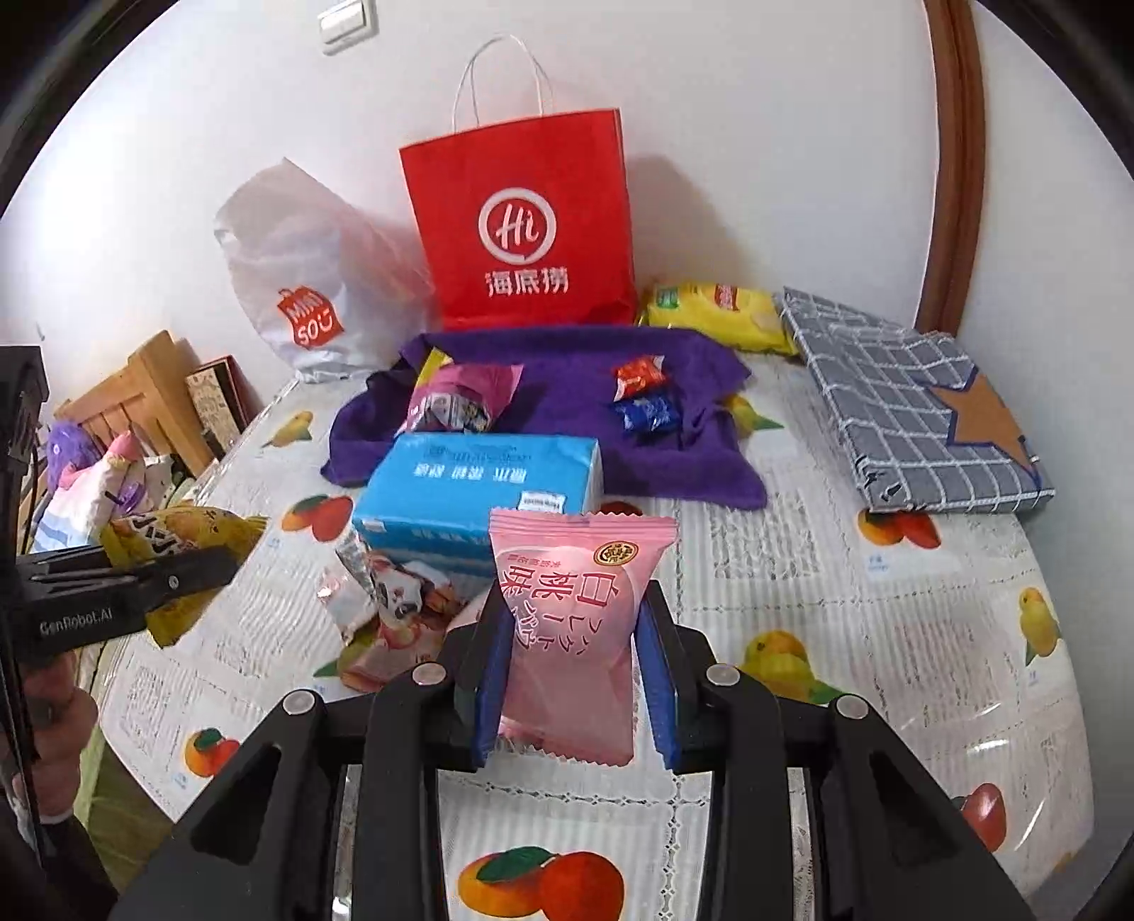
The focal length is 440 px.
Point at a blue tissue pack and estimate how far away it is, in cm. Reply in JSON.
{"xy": [427, 503], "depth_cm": 25.9}
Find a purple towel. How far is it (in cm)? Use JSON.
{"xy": [565, 391], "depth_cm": 42.6}
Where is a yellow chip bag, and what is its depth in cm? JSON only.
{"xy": [742, 318], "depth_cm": 44.7}
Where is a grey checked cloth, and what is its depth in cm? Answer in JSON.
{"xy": [872, 369], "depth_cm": 38.6}
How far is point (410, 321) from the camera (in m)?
0.491
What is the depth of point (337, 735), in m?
0.062
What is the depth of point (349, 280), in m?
0.412
